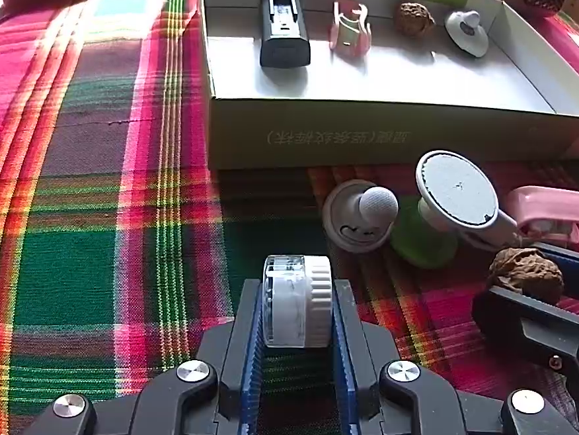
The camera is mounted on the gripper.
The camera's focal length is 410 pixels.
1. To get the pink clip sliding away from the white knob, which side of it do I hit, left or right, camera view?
right
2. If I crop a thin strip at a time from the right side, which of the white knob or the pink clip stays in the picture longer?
the pink clip
